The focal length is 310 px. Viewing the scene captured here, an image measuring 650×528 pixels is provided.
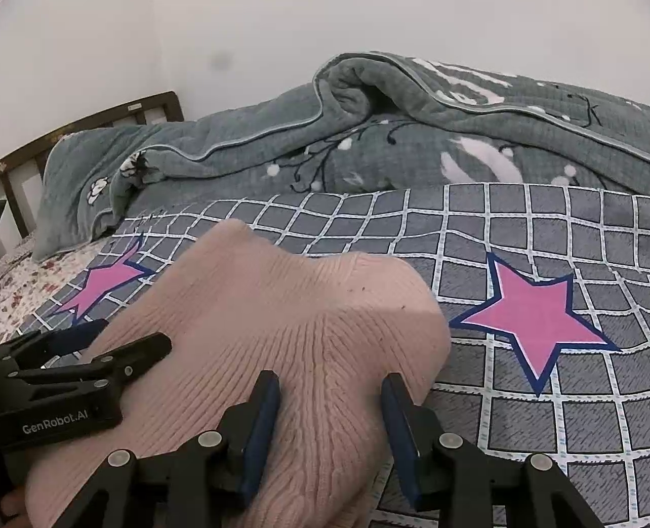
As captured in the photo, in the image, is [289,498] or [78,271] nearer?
[289,498]

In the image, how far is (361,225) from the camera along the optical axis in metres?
0.323

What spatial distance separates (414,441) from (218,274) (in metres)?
0.183

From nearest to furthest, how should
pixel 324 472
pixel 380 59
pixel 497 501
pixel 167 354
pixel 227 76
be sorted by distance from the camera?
1. pixel 497 501
2. pixel 324 472
3. pixel 167 354
4. pixel 380 59
5. pixel 227 76

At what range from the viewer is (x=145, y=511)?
0.164 ft

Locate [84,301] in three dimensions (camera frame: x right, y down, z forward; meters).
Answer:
(-0.291, 0.035, 0.294)

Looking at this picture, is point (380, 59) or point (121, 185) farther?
point (121, 185)

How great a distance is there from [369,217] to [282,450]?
10.74 inches

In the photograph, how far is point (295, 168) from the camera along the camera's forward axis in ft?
1.326

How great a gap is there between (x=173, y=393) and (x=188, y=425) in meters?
0.023

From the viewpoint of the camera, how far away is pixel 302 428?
0.094 m

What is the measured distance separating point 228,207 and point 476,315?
0.314m

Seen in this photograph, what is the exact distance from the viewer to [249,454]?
0.230ft

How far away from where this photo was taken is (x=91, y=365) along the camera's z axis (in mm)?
115

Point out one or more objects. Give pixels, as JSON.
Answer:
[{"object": "dark wooden headboard", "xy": [19, 157]}]

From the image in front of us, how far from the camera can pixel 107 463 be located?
0.054 metres

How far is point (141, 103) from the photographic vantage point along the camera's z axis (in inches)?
33.59

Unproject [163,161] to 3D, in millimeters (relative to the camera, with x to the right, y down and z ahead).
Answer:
(-271, -181, 460)
